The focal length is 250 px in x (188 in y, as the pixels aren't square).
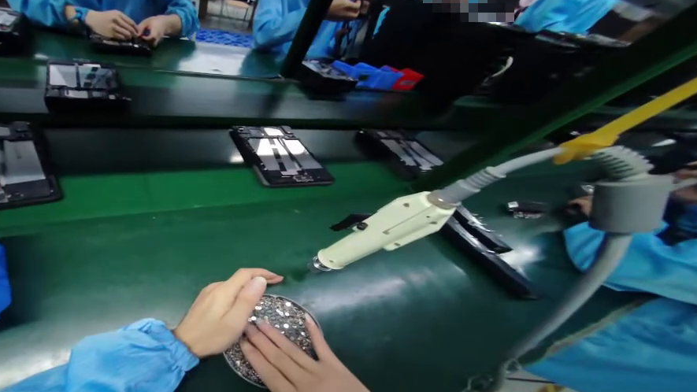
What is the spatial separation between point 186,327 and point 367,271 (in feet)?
0.95

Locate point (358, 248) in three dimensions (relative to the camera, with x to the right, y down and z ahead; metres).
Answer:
(0.011, 0.070, 0.284)

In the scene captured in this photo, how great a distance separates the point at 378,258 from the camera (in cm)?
45.5

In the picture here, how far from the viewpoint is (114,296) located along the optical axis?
17.9 centimetres

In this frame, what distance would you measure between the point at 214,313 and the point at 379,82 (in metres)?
1.18

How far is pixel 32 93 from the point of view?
1.045 feet

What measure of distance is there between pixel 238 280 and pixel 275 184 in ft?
0.95

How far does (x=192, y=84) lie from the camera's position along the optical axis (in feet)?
2.30

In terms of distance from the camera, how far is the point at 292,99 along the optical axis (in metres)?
0.93

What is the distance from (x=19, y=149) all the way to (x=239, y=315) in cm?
47.8

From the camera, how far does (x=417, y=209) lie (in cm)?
23.9

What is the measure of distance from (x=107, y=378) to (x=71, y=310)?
0.396 ft

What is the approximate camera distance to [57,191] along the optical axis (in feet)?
0.74

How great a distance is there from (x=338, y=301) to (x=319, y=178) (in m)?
0.31

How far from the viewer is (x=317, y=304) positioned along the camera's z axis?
12.62 inches

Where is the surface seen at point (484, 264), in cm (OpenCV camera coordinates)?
(21.1, 16.1, 56.0)

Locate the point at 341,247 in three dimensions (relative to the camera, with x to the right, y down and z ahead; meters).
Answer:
(-0.005, 0.073, 0.293)

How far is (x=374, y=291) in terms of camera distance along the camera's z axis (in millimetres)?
390
